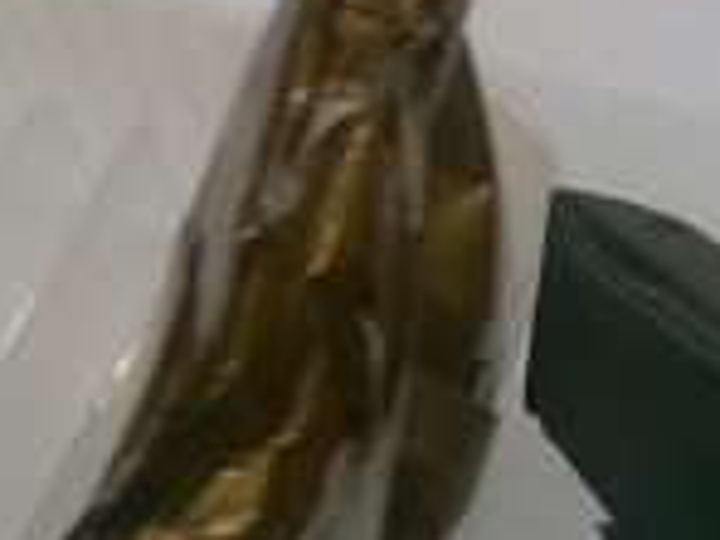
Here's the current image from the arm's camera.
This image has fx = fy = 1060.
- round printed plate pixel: Not in this picture
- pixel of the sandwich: No sandwich visible
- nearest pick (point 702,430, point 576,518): point 702,430
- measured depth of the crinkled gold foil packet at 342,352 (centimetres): 8.8
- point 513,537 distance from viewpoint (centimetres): 23.5
